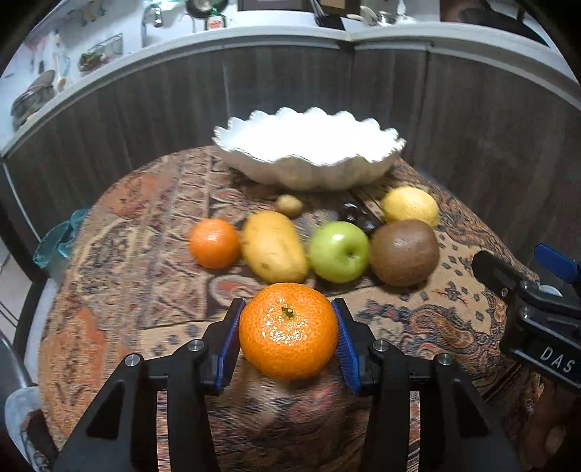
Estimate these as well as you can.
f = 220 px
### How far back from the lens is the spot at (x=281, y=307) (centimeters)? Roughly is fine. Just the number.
9

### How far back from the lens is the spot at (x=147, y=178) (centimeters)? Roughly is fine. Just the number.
33

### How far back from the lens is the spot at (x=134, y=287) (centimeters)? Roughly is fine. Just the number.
17

